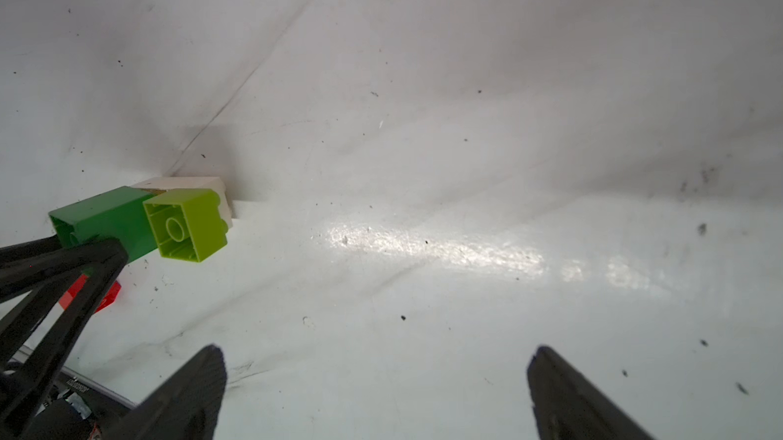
Query: How far is the lime-green plastic cube seen at [189, 227] from the end effector fingertips, in cm?
Result: 12.1 centimetres
